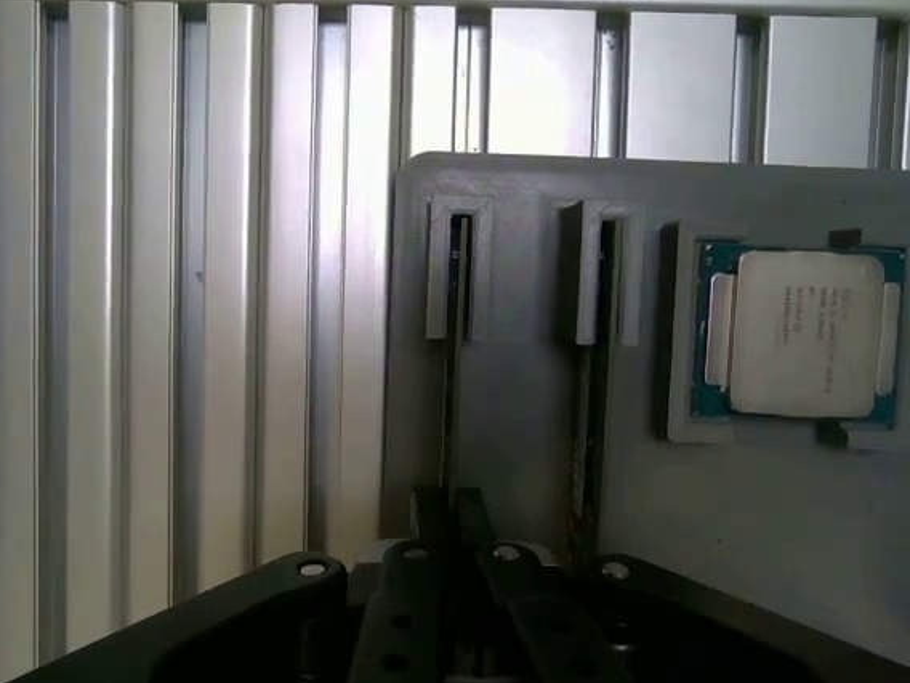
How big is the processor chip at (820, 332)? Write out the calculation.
Physical size ≈ 5.1 cm
Edges: (697, 328), (895, 336)
Size in the image = √((895 − 697)² + (336 − 328)²) = 198 px
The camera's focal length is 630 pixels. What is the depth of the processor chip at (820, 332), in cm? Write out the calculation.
Depth = focal length × physical size ÷ size in the image = 630 × 5.1 ÷ 198 = 16.2 cm
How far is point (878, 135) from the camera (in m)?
0.181
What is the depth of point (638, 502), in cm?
17.3
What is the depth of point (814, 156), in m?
0.178
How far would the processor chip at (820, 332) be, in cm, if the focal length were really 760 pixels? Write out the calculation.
Depth = focal length × physical size ÷ size in the image = 760 × 5.1 ÷ 198 = 19.6 cm
